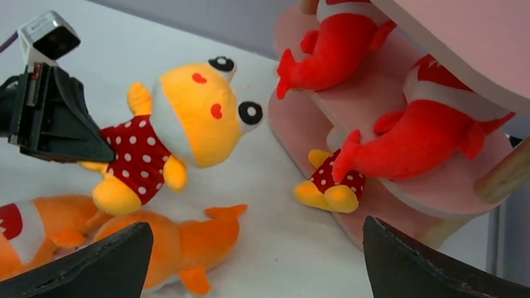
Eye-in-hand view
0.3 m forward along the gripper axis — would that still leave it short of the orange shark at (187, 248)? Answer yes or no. No
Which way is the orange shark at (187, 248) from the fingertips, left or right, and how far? Estimate: 0.100 m to the left.
